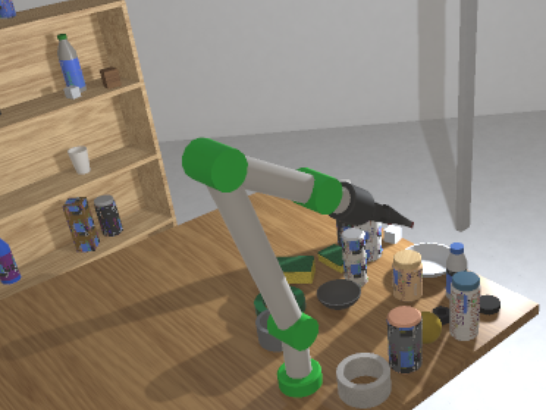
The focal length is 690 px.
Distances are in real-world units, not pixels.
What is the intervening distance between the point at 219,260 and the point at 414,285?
20.55 inches

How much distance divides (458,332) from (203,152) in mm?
665

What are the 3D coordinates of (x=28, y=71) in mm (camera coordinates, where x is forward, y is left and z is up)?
(2551, 805, 440)

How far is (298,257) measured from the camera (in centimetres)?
165.6

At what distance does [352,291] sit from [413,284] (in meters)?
0.145

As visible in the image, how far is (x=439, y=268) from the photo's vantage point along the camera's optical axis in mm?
1604

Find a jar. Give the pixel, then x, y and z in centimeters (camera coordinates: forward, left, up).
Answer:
(407, 275), at (146.9, -28.9, -15.1)

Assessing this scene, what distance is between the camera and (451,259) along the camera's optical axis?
1453mm

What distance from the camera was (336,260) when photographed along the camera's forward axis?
1.648 meters

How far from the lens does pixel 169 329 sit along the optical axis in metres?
1.536

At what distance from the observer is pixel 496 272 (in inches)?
109.51

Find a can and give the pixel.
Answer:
(354, 256)

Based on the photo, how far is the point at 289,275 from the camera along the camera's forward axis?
1620 millimetres

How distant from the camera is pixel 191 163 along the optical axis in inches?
40.53

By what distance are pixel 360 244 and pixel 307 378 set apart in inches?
14.38

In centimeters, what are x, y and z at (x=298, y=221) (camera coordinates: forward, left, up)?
(189.6, -7.1, -4.5)
